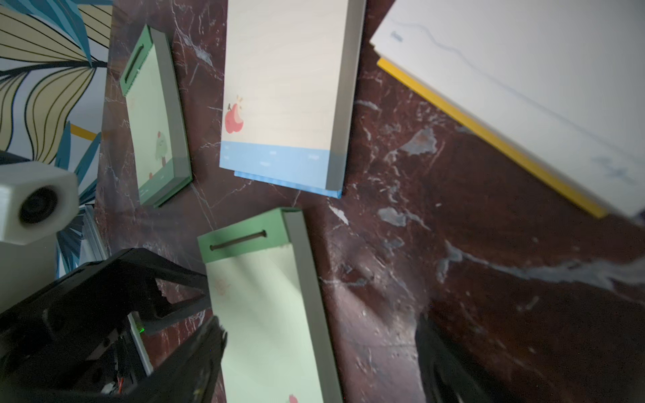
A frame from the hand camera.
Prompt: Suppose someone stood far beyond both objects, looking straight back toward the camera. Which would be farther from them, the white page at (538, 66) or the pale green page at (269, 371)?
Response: the white page

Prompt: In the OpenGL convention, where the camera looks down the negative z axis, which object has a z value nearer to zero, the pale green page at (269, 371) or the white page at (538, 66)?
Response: the white page

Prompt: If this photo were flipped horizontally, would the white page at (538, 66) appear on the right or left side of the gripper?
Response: left

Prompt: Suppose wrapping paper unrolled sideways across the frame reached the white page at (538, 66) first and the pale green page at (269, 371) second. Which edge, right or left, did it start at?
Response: right

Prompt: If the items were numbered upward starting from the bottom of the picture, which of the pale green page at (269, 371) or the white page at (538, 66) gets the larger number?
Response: the white page

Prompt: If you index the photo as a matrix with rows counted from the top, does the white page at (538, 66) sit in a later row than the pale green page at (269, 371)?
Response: no

